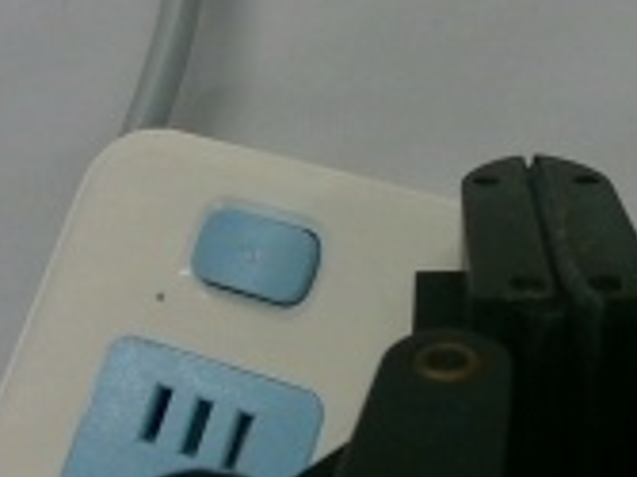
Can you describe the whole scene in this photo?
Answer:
A white power strip with a light blue button and a light blue panel with slots lies at an angle, and a grey cable comes out of its top end. A black gripper reaches in from the lower right and covers part of it. The background is a plain, pale grey surface.
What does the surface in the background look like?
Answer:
Plain and pale grey
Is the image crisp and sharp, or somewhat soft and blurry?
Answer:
Somewhat soft and blurry
Distance, the blue switch seen at [261, 257] to point [566, 55]? Answer in a sentence.
Answer:
The distance from the blue switch seen at [261, 257] to point [566, 55] is 6.9 centimeters.
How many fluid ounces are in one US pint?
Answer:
16 fluid ounces
